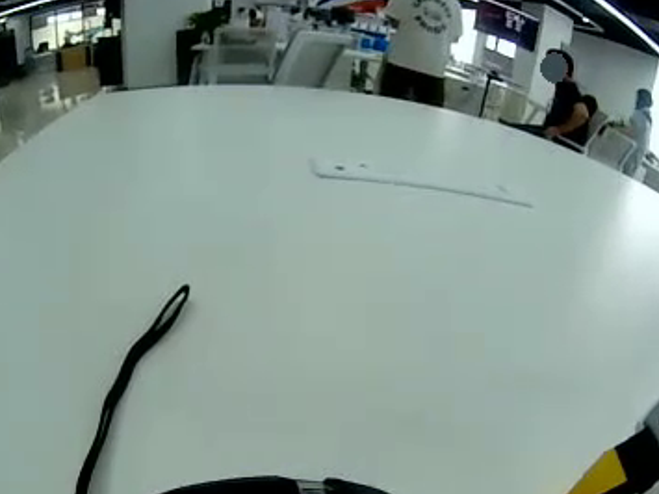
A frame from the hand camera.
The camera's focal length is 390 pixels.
Prompt: Are the camera and the surface at (90, 344) separated by more than 45 cm?
Response: nope

Prompt: I'd like the distance from the camera to the surface at (221, 67). Answer in centimeters.
Response: Its depth is about 264.2 cm.

Prompt: Tell me the distance between the surface at (90, 344) and the surface at (244, 416). Answer in centimeters.
Response: Roughly 10.1 cm in a straight line.

Prompt: Given the surface at (244, 416) and the surface at (459, 216), return the one farther from the camera.
Response: Probably the surface at (459, 216).

Prompt: Is the surface at (407, 452) or is the surface at (440, 39) the farther one from the camera?
Response: That would be the surface at (440, 39).

